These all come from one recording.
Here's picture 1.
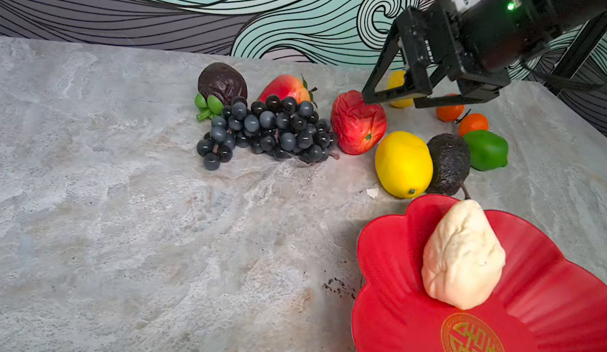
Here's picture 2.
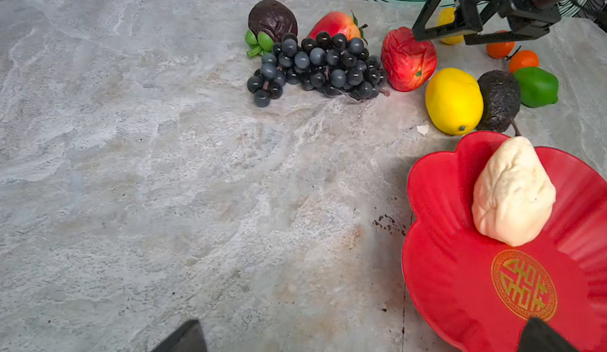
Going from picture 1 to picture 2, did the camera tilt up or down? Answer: Down
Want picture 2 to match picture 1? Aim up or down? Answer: Up
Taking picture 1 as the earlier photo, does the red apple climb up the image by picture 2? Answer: Yes
